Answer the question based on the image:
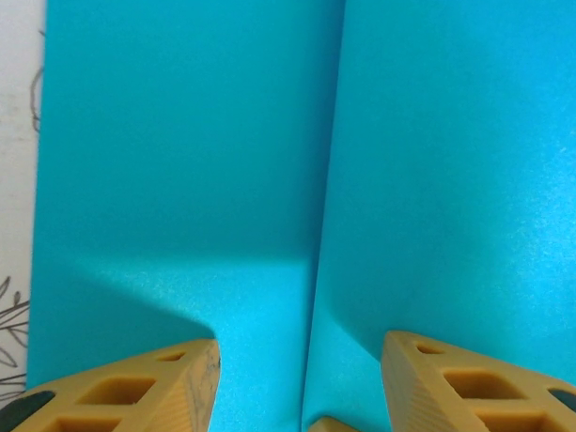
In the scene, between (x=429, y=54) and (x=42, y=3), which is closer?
(x=42, y=3)

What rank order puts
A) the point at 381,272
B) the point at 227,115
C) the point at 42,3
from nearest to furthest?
the point at 42,3 < the point at 227,115 < the point at 381,272

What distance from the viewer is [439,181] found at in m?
0.076

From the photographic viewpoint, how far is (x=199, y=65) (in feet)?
0.205

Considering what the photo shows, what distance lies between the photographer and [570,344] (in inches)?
2.96

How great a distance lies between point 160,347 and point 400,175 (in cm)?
6.4

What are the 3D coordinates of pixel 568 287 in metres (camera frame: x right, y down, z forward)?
(0.055, 0.014, 0.072)

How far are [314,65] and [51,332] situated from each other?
71mm

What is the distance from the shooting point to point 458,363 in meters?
0.072

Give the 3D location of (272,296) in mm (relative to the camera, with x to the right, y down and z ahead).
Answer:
(-4, 20, 93)

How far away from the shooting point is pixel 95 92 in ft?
0.180

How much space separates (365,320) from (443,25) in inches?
2.72

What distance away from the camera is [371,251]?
0.089 meters

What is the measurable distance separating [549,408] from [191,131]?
0.074 m

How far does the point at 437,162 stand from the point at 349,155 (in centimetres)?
1.9

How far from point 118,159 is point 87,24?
20 millimetres

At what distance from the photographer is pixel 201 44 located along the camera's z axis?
61 mm

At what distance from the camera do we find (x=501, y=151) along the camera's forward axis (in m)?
0.069

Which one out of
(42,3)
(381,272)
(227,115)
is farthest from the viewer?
(381,272)

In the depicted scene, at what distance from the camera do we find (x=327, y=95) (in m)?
0.079

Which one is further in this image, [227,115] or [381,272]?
[381,272]

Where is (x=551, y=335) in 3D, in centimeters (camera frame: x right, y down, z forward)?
(5.5, 2.5, 7.6)
